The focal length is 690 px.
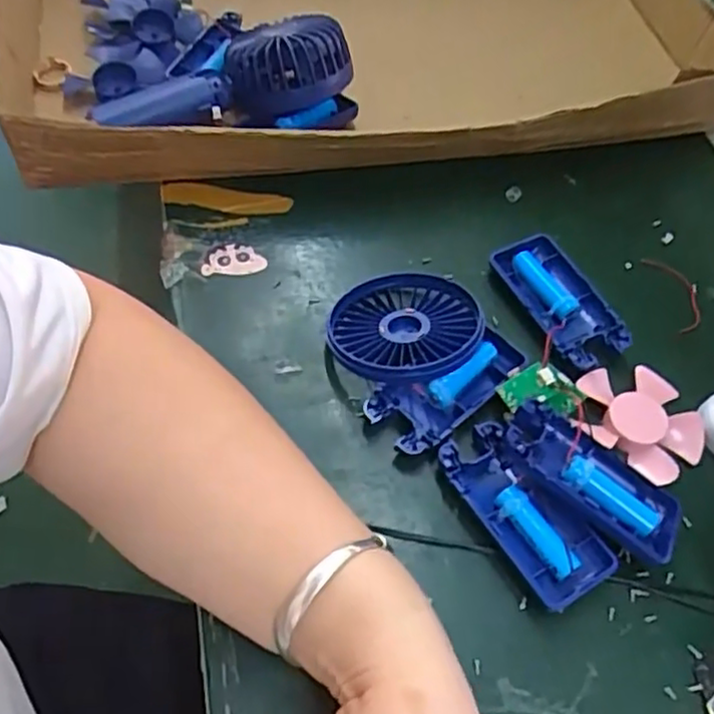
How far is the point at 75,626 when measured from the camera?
0.476 metres

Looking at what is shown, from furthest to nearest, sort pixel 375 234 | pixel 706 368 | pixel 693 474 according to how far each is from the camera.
pixel 375 234 > pixel 706 368 > pixel 693 474

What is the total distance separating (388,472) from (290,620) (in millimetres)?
111

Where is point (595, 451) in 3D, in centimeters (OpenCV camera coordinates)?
(12.3, 4.9, 35.9)

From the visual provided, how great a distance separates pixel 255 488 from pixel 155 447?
4.6 centimetres

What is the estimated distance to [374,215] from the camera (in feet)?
1.557

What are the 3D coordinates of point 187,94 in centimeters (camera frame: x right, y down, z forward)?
(-11.1, -17.1, 45.2)

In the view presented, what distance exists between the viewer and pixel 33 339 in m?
0.290

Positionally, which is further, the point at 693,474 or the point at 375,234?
the point at 375,234

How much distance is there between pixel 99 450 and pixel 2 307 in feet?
0.240

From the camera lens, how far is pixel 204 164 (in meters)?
0.449

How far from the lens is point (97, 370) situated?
0.310m

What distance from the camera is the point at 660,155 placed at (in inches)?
20.18

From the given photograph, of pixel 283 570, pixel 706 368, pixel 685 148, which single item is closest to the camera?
pixel 283 570

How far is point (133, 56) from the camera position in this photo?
1.632 feet

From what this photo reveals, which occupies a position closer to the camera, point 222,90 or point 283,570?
point 283,570

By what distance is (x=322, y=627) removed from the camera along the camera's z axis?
262 millimetres

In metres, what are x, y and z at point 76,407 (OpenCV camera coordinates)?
(-0.124, 0.022, 0.306)

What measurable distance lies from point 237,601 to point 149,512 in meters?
0.052

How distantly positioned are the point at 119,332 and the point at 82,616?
26.0 cm

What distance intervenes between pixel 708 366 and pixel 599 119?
0.182 meters

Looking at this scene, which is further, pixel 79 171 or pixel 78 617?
pixel 78 617

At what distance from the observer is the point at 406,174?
0.492 metres
